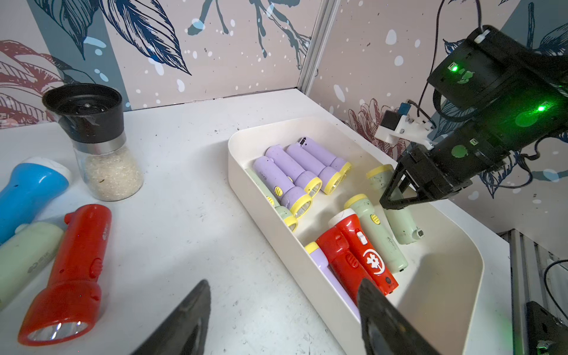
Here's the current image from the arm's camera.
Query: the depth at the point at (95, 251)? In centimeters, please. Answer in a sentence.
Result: The estimated depth of the point at (95, 251) from the camera is 20.3 centimeters.
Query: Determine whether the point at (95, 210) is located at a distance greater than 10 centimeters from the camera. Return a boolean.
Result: true
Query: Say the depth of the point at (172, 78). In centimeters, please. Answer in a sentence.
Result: The point at (172, 78) has a depth from the camera of 46.6 centimeters.
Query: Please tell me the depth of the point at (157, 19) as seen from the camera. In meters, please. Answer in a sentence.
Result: The range from the camera to the point at (157, 19) is 0.391 meters.
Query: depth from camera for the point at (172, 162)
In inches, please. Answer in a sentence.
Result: In this image, the depth of the point at (172, 162) is roughly 13.7 inches.
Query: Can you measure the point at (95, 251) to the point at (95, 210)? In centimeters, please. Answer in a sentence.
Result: Going straight from the point at (95, 251) to the point at (95, 210) covers 4.9 centimeters.
